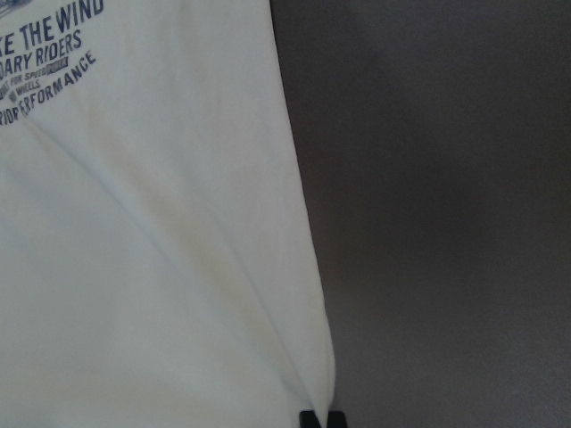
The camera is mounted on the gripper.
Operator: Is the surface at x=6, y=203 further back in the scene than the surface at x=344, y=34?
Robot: Yes
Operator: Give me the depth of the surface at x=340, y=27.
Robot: 23.7 centimetres
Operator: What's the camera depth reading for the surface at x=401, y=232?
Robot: 24.0 centimetres
